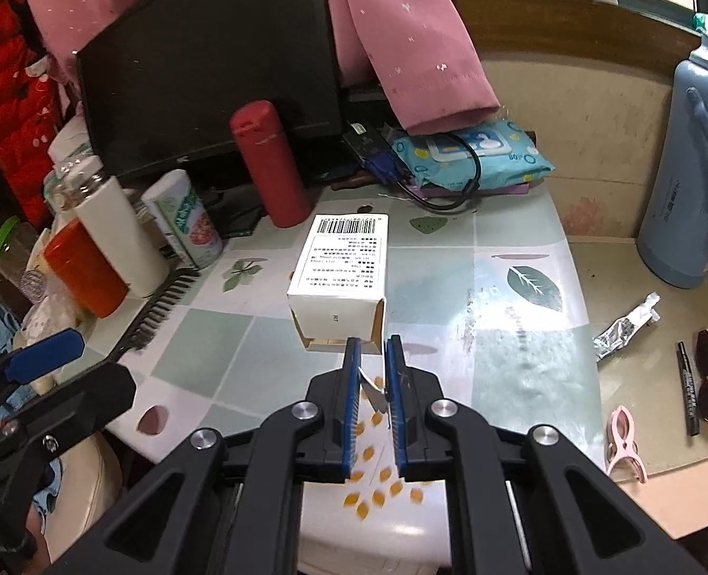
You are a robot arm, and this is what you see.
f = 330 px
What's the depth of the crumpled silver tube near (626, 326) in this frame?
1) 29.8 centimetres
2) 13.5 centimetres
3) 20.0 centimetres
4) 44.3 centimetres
1
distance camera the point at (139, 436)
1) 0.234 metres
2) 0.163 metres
1
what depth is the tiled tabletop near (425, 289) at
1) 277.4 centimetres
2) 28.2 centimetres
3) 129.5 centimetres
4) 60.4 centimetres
2
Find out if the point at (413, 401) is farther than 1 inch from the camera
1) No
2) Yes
2
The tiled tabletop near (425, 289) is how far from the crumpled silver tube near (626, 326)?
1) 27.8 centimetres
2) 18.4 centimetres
1
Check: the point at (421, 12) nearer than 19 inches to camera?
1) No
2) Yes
2
